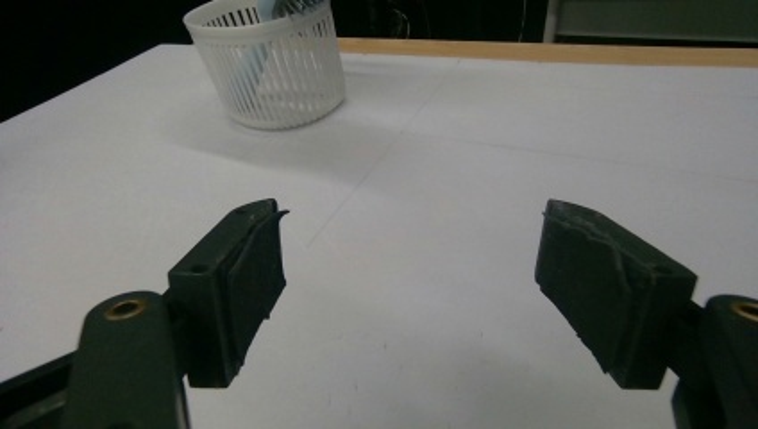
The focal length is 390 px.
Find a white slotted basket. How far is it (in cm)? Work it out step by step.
Location: (272, 61)
Endpoints: (210, 72), (336, 48)
Apparent size = sqrt((336 - 210)**2 + (72 - 48)**2) = 128 px
True size ~ 11.0 cm
Depth = focal length * true size / apparent size = 390 * 11.0 / 128 = 33.5 cm
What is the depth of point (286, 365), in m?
0.19
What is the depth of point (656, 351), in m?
0.07
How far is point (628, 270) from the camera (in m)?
0.07
